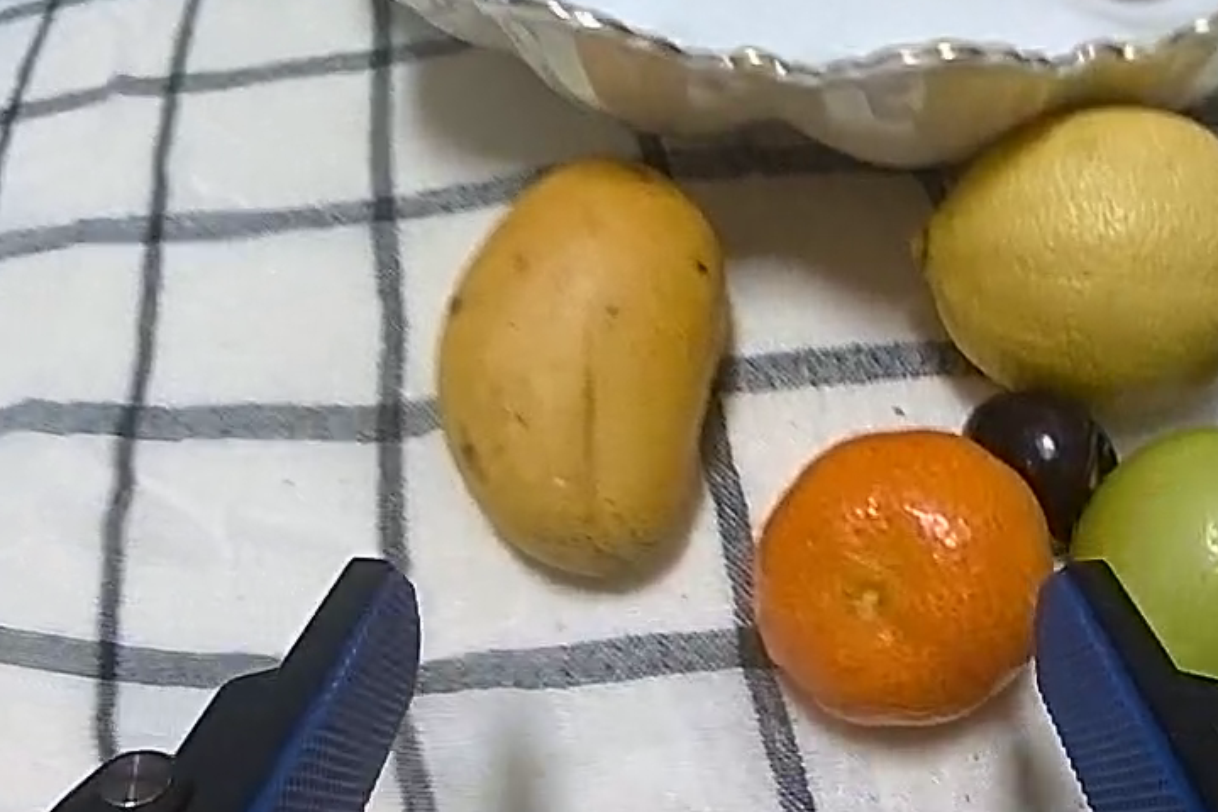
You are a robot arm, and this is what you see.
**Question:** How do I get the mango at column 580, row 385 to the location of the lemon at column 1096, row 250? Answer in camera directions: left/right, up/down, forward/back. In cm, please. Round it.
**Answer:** Right: 8 cm, then up: 2 cm, then back: 1 cm.

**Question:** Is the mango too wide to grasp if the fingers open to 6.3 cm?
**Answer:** No.

